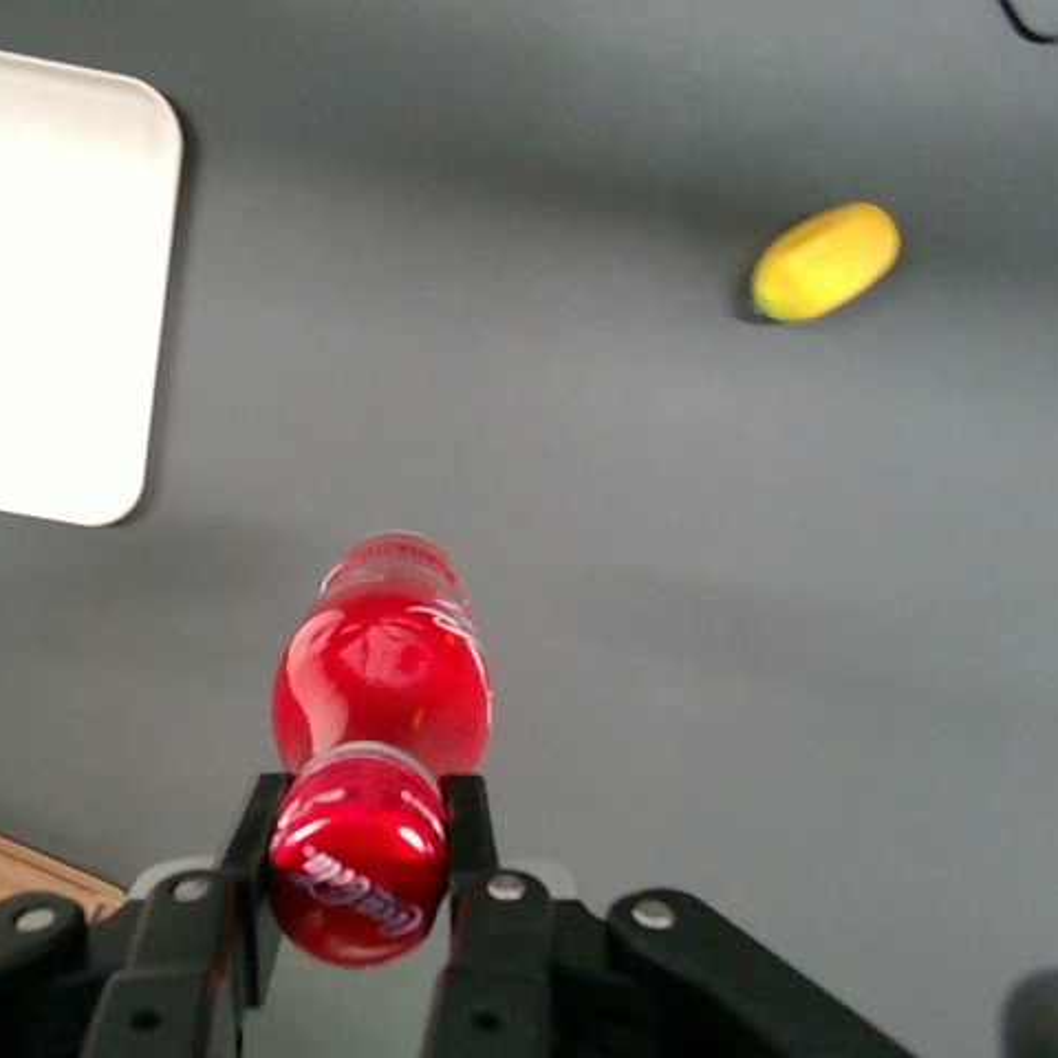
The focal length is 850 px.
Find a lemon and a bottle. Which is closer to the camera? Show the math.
Lemon: pixel (829, 258), depth ≈ 47.5 cm
Bottle: pixel (384, 682), depth ≈ 17.8 cm
Depths: 17.8 < 47.5
Answer: bottle
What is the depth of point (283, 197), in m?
0.509
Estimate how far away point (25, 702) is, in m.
0.577
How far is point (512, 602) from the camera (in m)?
0.568
